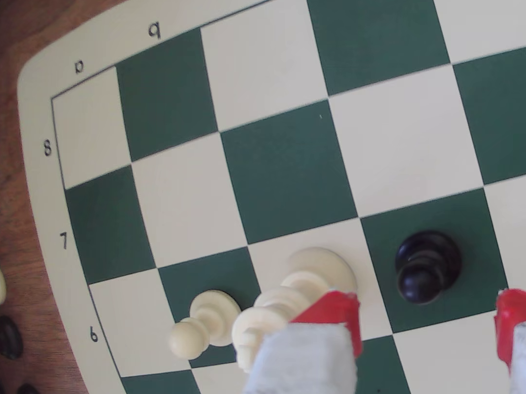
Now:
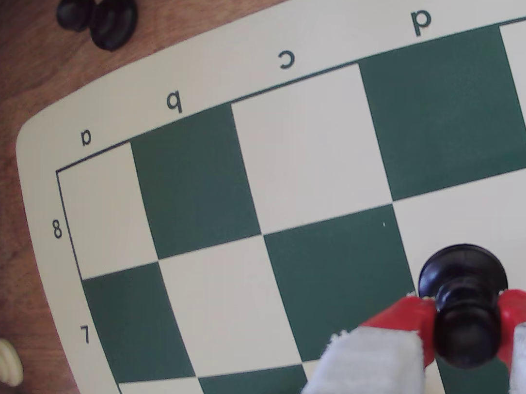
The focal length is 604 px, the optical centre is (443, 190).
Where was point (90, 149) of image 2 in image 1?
[81, 76]
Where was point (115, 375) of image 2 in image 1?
[87, 277]
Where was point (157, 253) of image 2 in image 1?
[131, 157]
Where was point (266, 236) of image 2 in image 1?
[222, 133]
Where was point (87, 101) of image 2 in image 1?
[83, 37]
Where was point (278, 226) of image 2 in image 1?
[233, 124]
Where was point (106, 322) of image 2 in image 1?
[83, 227]
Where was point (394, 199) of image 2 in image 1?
[329, 94]
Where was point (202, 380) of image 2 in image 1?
[161, 270]
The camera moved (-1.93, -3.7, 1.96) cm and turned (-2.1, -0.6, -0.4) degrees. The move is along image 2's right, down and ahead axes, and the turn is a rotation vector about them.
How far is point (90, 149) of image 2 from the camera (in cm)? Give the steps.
Same point in image 1: (81, 76)
Lens distortion: too large to triangulate
Estimated depth ≈ 16.1 cm
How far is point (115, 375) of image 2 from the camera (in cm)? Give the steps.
Same point in image 1: (87, 277)
Lens distortion: too large to triangulate
Estimated depth ≈ 16.7 cm
